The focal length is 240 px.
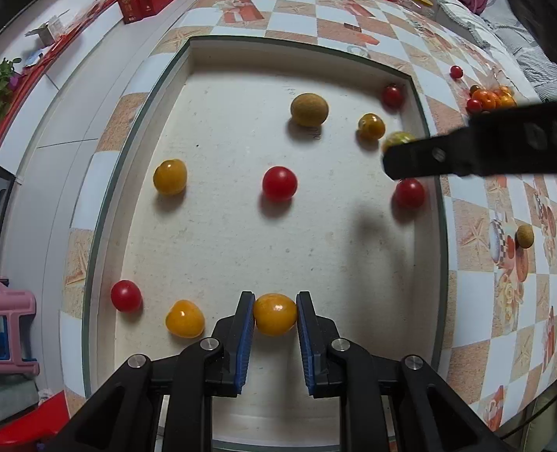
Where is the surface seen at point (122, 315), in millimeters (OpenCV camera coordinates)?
(-102, 57, 124)

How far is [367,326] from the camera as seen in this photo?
0.138m

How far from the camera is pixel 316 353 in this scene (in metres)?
0.072

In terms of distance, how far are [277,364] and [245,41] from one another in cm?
24.8

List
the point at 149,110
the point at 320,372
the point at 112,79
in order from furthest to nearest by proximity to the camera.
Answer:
the point at 112,79 > the point at 149,110 > the point at 320,372

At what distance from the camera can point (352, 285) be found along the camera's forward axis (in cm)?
14.3

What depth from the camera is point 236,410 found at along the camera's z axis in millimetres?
115

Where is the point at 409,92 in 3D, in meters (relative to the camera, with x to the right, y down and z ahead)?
(0.119, -0.124, 0.171)

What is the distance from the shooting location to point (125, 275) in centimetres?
13.2

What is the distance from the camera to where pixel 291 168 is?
16.0 centimetres

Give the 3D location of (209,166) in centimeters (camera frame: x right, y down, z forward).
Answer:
(-4.6, -4.0, 15.5)

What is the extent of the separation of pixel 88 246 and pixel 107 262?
3.7 cm

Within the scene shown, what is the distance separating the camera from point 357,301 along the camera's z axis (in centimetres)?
14.1

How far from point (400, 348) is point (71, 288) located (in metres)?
0.240

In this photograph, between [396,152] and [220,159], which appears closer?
[396,152]

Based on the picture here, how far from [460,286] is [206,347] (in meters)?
0.195

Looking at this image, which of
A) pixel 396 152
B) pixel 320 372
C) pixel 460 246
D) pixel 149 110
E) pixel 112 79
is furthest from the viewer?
pixel 112 79

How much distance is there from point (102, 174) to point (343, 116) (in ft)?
0.651

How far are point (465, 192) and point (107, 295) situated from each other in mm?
302

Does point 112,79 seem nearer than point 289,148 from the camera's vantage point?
No

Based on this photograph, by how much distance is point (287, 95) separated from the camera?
0.587 ft

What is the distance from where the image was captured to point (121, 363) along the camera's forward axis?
11.5cm

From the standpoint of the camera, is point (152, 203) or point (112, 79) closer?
point (152, 203)
